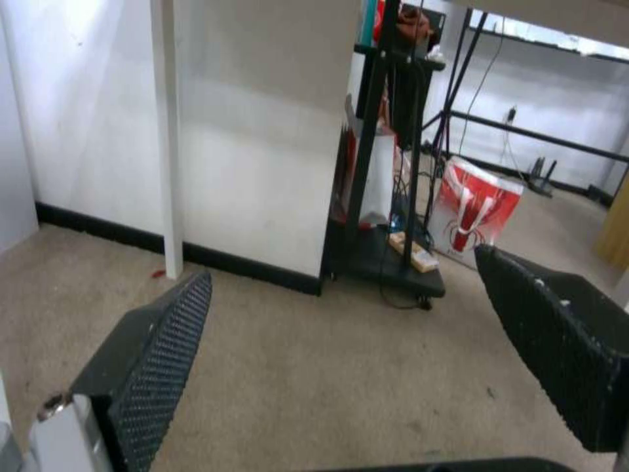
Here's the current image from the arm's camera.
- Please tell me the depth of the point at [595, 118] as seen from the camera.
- 260.7 cm, roughly.
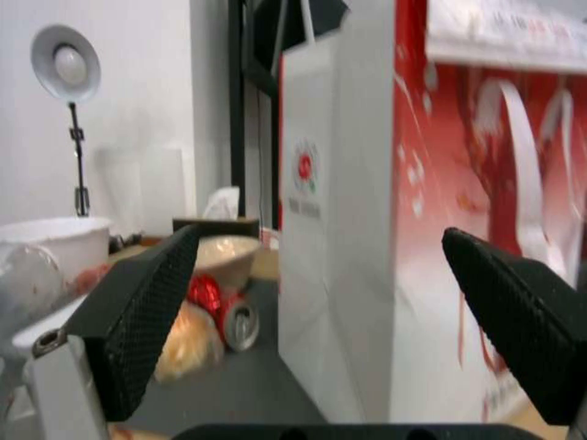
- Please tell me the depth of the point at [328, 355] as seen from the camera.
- 27.2 cm, roughly.
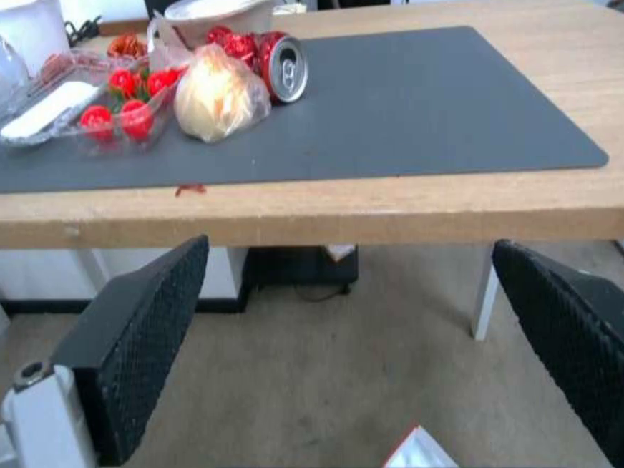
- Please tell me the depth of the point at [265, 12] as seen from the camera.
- 46.6 cm, roughly.
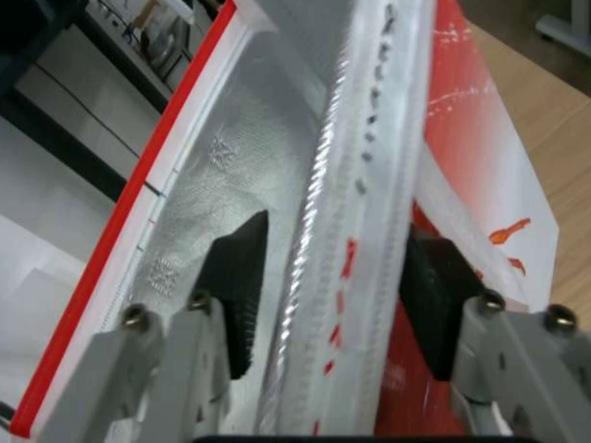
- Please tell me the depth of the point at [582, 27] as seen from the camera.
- 108.0 cm, roughly.
